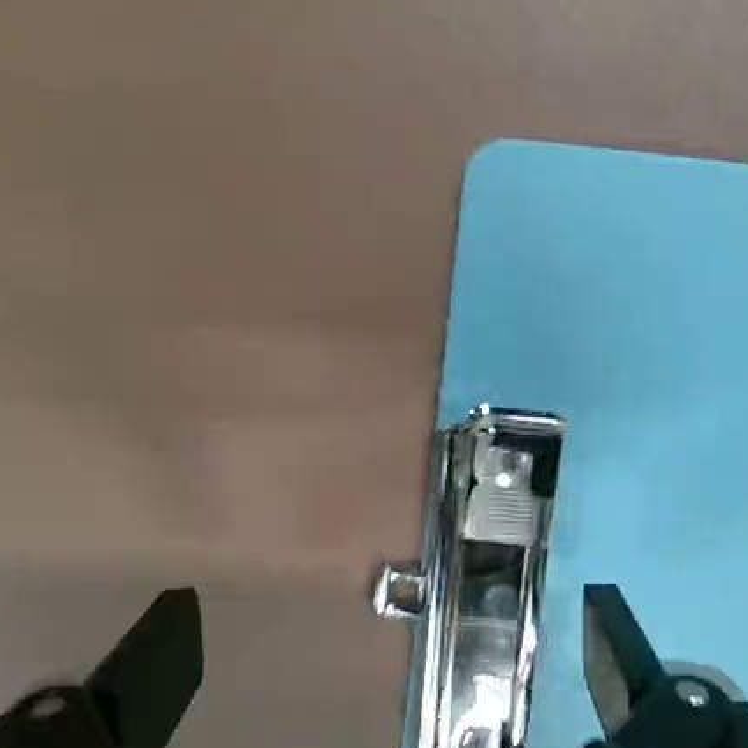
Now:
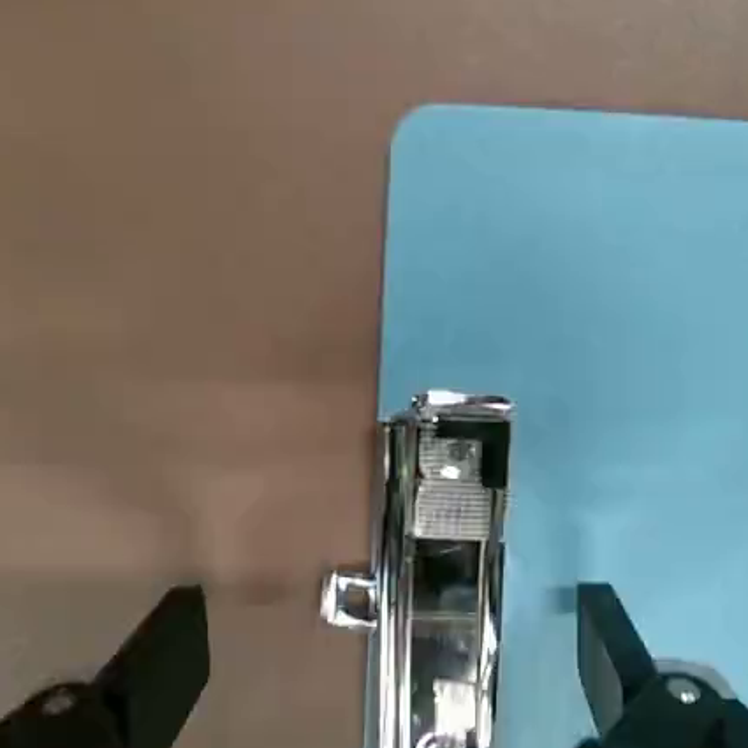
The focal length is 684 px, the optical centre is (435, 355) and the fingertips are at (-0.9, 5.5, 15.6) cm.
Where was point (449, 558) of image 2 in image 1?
[496, 558]
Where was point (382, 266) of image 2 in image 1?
[450, 286]
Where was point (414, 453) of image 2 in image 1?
[469, 461]
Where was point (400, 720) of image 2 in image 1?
[440, 710]
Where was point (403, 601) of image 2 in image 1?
[451, 596]
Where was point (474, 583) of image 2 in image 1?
[517, 583]
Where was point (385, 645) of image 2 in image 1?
[432, 637]
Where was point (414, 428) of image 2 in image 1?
[471, 437]
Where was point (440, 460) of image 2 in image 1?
[494, 468]
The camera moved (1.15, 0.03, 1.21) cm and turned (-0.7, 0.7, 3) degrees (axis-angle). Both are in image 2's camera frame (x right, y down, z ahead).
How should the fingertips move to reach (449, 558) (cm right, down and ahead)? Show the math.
In image 1: (496, 558)
Lens distortion: small
With the camera's turn undone = (496, 558) rotated by (0.7, -0.7, -3) degrees = (498, 545)
Shift in x = 498 - 449 = 49 px
Pixels from centre = 498 - 435 = 63 px
Depth = (focal length * move right - pixels from centre * move ahead) / shift = (684 * 1.15 - 63 * 1.21) / 49 = (786.6 - 76.23) / 49 = 710.37 / 49 = 14.5 cm
Right of the camera = (x - centre x) * depth / focal length = (449 - 435) * 14.5 / 684 = 0.3 cm
Down from the camera = (y - centre y) * depth / focal length = (558 - 355) * 14.5 / 684 = 4.3 cm
Offset = (right, down, depth) - fingertips = (0.3, 4.3, 14.5) - (-0.9, 5.5, 15.6) = (1.2, -1.2, -1.1) cm
Would closing now pinch that exact spot? maybe
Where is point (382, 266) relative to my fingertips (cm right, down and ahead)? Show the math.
In image 1: (450, 286)
Lens distortion: small
With the camera's turn undone = (450, 286) rotated by (0.7, -0.7, -3) degrees = (438, 277)
Shift in x = 438 - 382 = 56 px
Pixels from centre = 438 - 435 = 3 px
Depth = (focal length * move right - pixels from centre * move ahead) / shift = (684 * 1.15 - 3 * 1.21) / 56 = (786.6 - 3.63) / 56 = 782.97 / 56 = 14.0 cm
Right of the camera = (x - centre x) * depth / focal length = (382 - 435) * 14.0 / 684 = -1.1 cm
Down from the camera = (y - centre y) * depth / focal length = (266 - 355) * 14.0 / 684 = -1.8 cm
Offset = (right, down, depth) - fingertips = (-1.1, -1.8, 14.0) - (-0.9, 5.5, 15.6) = (-0.2, -7.3, -1.6) cm
Would closing now pinch that exact spot? no
